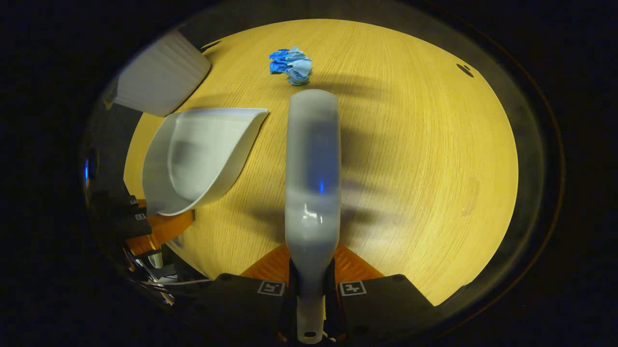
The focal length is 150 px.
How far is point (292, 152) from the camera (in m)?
0.099
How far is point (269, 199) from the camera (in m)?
0.156
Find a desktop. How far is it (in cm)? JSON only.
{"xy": [425, 159], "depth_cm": 13.0}
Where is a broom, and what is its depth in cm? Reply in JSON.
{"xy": [313, 168], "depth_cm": 9.4}
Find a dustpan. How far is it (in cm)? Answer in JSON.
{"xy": [203, 154], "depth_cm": 16.9}
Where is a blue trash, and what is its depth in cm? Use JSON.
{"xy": [291, 65], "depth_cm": 14.3}
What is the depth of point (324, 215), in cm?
9.1
